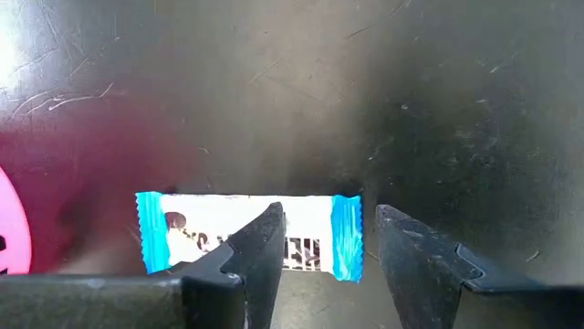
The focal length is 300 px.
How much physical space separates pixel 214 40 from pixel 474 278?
0.111 metres

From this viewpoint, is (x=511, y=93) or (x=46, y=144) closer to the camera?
(x=511, y=93)

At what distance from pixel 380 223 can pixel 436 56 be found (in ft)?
0.188

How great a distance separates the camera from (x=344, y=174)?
112 mm

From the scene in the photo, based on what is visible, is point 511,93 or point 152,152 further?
point 152,152

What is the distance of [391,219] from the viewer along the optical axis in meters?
0.087

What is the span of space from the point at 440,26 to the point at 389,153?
0.044 metres

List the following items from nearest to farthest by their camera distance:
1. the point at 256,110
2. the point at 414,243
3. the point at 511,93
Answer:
the point at 414,243
the point at 511,93
the point at 256,110

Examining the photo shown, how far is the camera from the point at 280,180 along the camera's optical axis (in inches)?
4.70

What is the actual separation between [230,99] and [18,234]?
0.479 feet

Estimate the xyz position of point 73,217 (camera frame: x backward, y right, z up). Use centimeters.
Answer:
(-15.3, -11.6, -2.6)

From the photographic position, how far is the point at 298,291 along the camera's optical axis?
13.0 cm

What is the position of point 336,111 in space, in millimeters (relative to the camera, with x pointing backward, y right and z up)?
(-108, 15, 20)

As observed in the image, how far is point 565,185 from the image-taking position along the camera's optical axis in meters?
0.095

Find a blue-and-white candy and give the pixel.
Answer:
(236, 228)

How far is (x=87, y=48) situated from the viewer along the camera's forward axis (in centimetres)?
12.8

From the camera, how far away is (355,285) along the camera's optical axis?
0.122 meters

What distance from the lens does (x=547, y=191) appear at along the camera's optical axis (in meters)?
0.096
